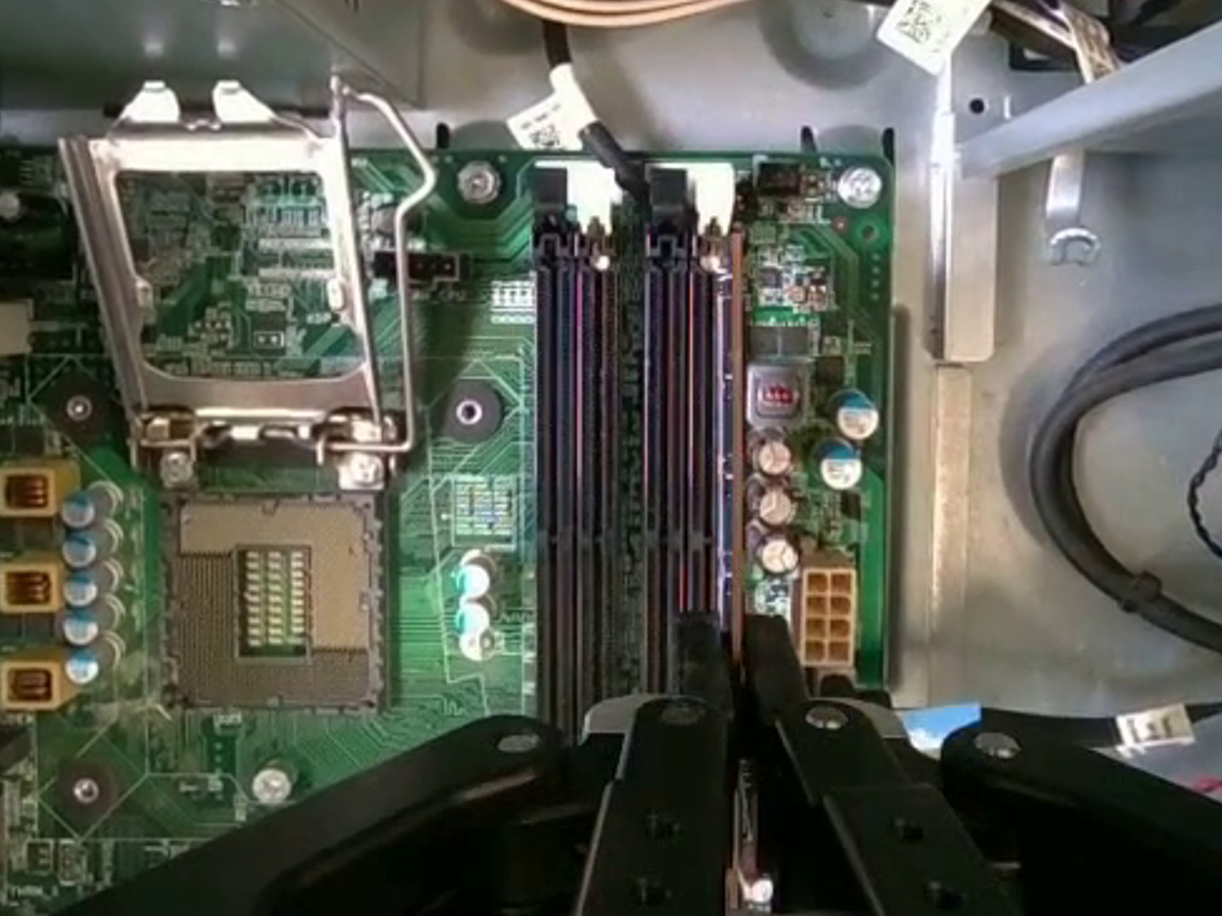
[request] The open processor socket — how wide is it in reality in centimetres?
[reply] 3.9
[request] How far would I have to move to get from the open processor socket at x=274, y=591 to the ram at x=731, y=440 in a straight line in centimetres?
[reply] 9.2
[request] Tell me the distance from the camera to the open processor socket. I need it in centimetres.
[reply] 18.9
